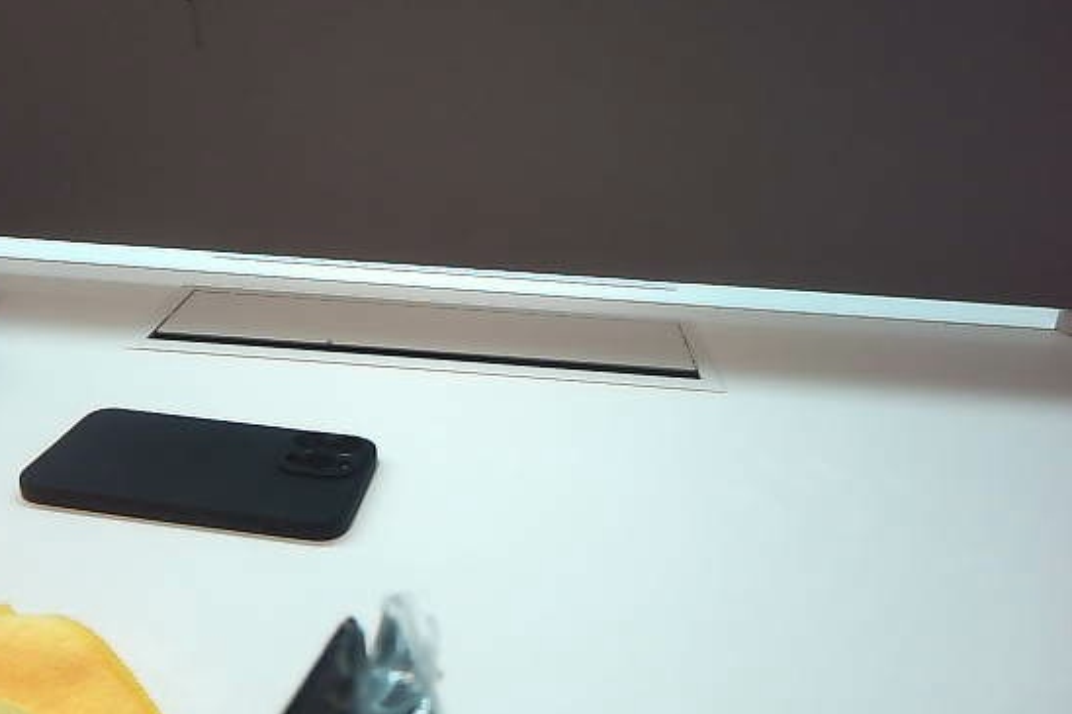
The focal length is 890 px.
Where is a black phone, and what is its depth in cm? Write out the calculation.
Pixel: (147, 466)
Edges: (42, 454), (365, 491)
Span in pixels = √((365 - 42)² + (491 - 454)²) = 325 px
Real span ≈ 16.5 cm
Distance from the camera = focal length · real span / span in pixels = 890 · 16.5 / 325 = 45.2 cm
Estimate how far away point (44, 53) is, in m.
0.663
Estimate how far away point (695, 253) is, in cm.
69.4
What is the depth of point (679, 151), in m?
0.664
